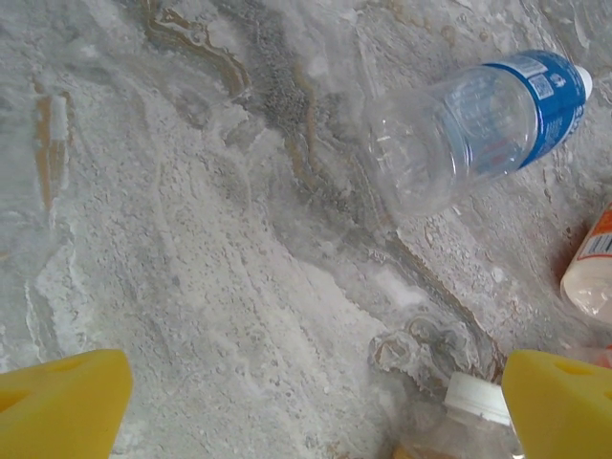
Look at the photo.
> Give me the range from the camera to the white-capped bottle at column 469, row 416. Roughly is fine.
About 180 mm.
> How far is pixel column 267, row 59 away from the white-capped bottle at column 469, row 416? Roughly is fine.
About 209 mm.
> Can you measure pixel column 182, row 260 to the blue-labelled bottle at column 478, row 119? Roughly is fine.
About 153 mm.
